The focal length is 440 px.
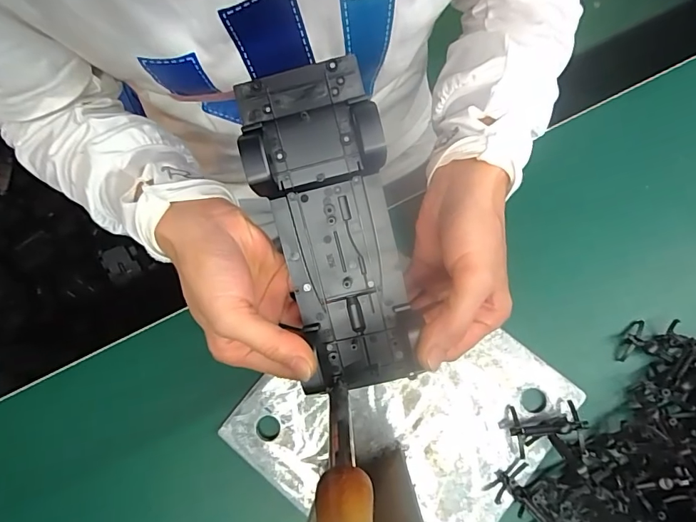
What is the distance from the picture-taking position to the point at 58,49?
29.6cm

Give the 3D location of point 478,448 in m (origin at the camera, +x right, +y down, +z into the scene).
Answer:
(0.095, 0.138, 0.323)

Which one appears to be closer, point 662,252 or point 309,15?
point 309,15

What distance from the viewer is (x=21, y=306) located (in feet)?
3.124

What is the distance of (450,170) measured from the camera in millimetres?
299

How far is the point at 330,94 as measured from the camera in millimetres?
254

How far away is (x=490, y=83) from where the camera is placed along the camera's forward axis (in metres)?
0.321

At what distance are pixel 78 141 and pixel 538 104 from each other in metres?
0.334

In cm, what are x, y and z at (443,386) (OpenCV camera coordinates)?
(7.2, 9.4, 33.3)

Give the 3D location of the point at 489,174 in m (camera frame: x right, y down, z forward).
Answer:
(0.089, -0.054, 0.281)

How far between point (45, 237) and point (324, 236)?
3.039 feet

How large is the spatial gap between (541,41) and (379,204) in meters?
0.187

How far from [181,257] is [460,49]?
0.900 ft

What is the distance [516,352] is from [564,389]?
0.140ft

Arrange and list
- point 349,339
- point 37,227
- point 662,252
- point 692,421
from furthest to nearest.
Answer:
point 37,227, point 662,252, point 692,421, point 349,339

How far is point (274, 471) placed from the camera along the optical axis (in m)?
0.324

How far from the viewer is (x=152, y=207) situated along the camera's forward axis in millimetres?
274

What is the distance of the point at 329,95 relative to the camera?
0.254m

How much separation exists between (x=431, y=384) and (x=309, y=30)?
10.11 inches

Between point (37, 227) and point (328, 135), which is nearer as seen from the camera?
point (328, 135)

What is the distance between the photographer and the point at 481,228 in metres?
0.263

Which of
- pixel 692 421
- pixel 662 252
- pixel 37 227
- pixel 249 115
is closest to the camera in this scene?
pixel 249 115

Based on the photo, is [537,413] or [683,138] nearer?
[537,413]
